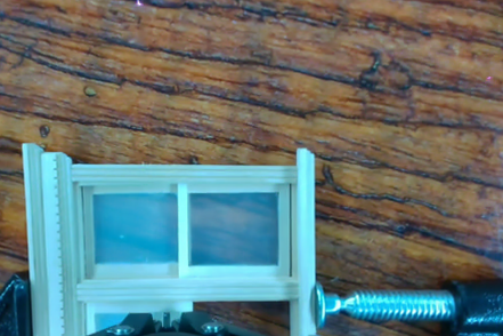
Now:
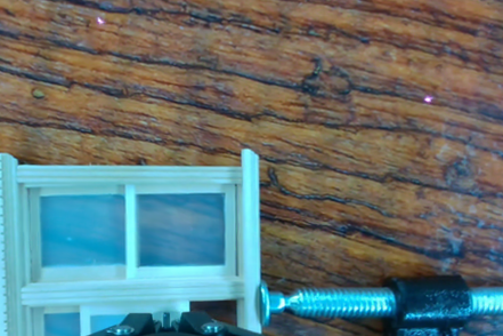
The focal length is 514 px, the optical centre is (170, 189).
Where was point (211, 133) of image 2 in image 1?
[264, 130]
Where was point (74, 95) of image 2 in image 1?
[125, 93]
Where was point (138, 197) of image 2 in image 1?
[191, 195]
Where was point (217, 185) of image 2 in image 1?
[270, 185]
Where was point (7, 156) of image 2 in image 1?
[61, 155]
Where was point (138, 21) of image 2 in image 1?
[190, 16]
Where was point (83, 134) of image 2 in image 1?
[135, 132]
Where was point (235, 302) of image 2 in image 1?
[288, 303]
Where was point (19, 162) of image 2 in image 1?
[73, 161]
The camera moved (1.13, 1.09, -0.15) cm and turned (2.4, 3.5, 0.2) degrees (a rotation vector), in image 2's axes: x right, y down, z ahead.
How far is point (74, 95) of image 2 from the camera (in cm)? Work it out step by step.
Same point in image 1: (125, 93)
Lens distortion: small
Corrected for the turn = (125, 93) rotated by (-2.4, -3.5, -0.2) degrees = (93, 115)
Parallax in y = 115 - 95 = 20 px
Pixels from centre = 115 - 189 = -74 px
Depth = (focal length * move down - pixels from centre * move ahead) / parallax = (514 * 1.09 - (-74) * (-0.15)) / 20 = (560.26 - 11.1) / 20 = 549.16 / 20 = 27.5 cm
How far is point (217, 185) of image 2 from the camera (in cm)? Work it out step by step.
Same point in image 1: (270, 185)
Lens distortion: small
Corrected for the turn = (270, 185) rotated by (-2.4, -3.5, -0.2) degrees = (238, 206)
Parallax in x = 238 - 217 = 21 px
Pixels from centre = 238 - 170 = 68 px
Depth = (focal length * move right - pixels from centre * move ahead) / parallax = (514 * 1.13 - 68 * (-0.15)) / 21 = (580.82 - (-10.2)) / 21 = 591.02 / 21 = 28.1 cm
